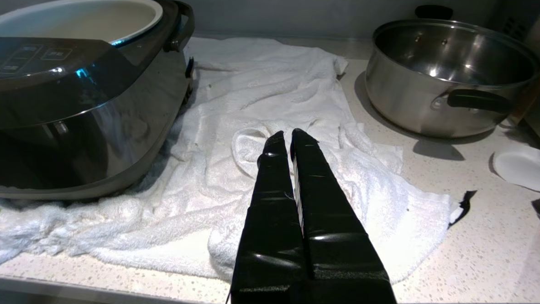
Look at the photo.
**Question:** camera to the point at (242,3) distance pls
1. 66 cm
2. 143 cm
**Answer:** 1.

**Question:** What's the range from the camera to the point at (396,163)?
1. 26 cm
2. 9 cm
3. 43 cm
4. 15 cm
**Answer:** 3.

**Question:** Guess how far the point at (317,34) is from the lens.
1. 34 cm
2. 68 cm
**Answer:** 2.

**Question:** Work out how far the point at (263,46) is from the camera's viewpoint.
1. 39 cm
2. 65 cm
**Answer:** 2.

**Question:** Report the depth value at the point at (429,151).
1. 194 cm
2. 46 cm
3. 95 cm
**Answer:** 2.

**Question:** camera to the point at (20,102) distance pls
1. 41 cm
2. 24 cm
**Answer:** 2.

